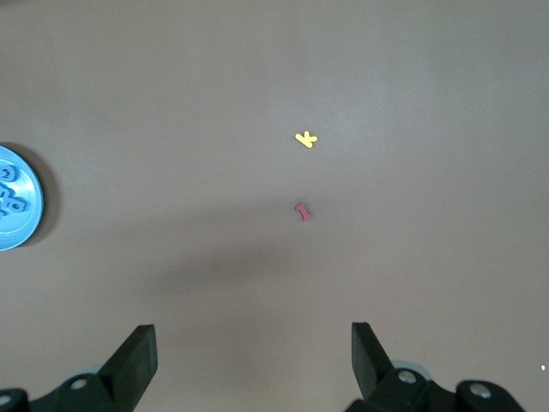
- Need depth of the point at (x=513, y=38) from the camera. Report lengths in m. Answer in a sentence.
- Measured from the camera, the point at (x=513, y=38) is 0.529 m away.
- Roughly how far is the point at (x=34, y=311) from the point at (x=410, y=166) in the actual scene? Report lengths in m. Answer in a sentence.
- The actual distance between the point at (x=34, y=311) and the point at (x=410, y=166) is close to 0.763 m.
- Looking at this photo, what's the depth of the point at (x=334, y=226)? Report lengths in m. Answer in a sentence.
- The point at (x=334, y=226) has a depth from the camera of 0.590 m.
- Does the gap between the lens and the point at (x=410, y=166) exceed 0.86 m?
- no
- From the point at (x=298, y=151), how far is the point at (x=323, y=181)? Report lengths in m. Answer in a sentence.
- The point at (x=298, y=151) and the point at (x=323, y=181) are 0.068 m apart.
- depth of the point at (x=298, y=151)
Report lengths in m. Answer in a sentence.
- From the viewpoint of this photo, the point at (x=298, y=151) is 0.575 m away.
